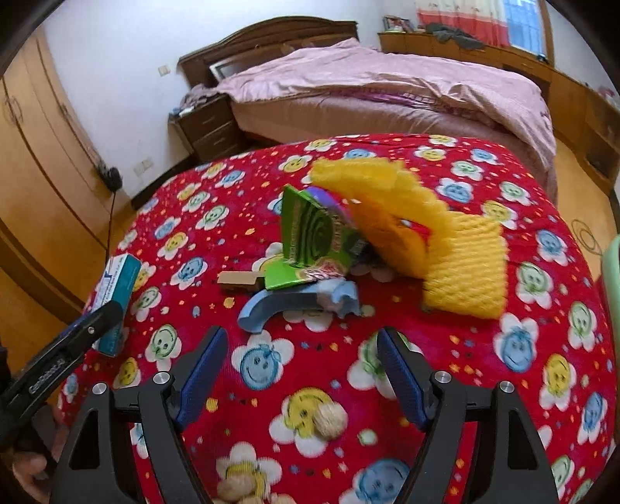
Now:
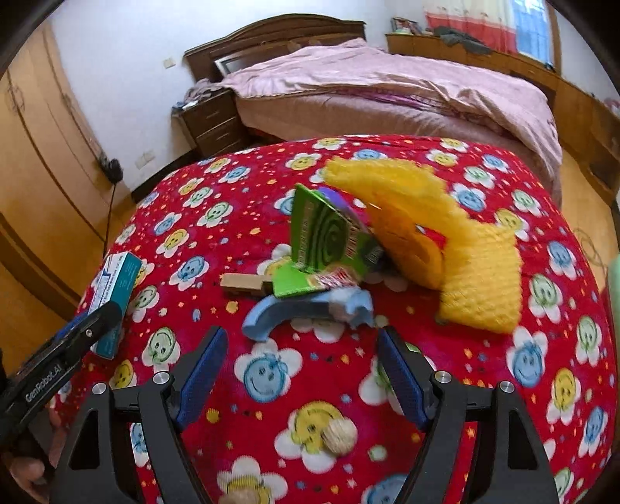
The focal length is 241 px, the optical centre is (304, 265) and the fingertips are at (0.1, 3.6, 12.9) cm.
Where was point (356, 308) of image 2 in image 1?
[341, 297]
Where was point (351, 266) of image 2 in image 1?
[337, 260]
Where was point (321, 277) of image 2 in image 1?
[309, 270]
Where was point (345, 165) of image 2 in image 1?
[328, 165]
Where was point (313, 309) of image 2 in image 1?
[302, 301]
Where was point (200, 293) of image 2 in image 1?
[199, 291]
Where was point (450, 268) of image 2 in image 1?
[433, 258]
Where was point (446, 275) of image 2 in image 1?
[429, 265]
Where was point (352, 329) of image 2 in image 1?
[340, 319]
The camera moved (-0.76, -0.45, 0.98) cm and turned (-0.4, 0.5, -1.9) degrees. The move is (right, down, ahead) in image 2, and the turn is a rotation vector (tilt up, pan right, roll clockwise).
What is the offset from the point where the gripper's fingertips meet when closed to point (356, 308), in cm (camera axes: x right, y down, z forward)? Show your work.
In image 1: (341, 297)
Lens distortion: small
Corrected for the turn = (341, 297) rotated by (0.4, -0.5, 1.9) degrees = (338, 296)
Shift in x = 338 - 356 = -18 px
Pixels from centre = 338 - 304 = 34 px
Depth = (focal length * move right - pixels from centre * move ahead) / shift = (241 * (-0.76) - 34 * 0.98) / (-18) = (-183.16 - 33.32) / (-18) = -216.48 / (-18) = 12.0 cm
Right of the camera = (x - centre x) * depth / focal length = (356 - 304) * 12.0 / 241 = 2.6 cm
Down from the camera = (y - centre y) * depth / focal length = (308 - 265) * 12.0 / 241 = 2.1 cm
From the fingertips = (right, down, depth) - fingertips = (2.6, 2.1, 12.0) - (0.1, 3.6, 12.9) = (2.5, -1.5, -0.9) cm
Between the fingers? maybe
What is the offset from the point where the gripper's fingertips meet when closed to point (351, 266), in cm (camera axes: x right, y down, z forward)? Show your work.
In image 1: (337, 260)
Lens distortion: small
Corrected for the turn = (337, 260) rotated by (0.4, -0.5, 1.9) degrees = (335, 259)
Shift in x = 335 - 351 = -16 px
Pixels from centre = 335 - 304 = 31 px
Depth = (focal length * move right - pixels from centre * move ahead) / shift = (241 * (-0.76) - 31 * 0.98) / (-16) = (-183.16 - 30.38) / (-16) = -213.54 / (-16) = 13.3 cm
Right of the camera = (x - centre x) * depth / focal length = (351 - 304) * 13.3 / 241 = 2.6 cm
Down from the camera = (y - centre y) * depth / focal length = (266 - 265) * 13.3 / 241 = 0.1 cm
From the fingertips = (right, down, depth) - fingertips = (2.6, 0.1, 13.3) - (0.1, 3.6, 12.9) = (2.5, -3.5, 0.4) cm
Between the fingers? no
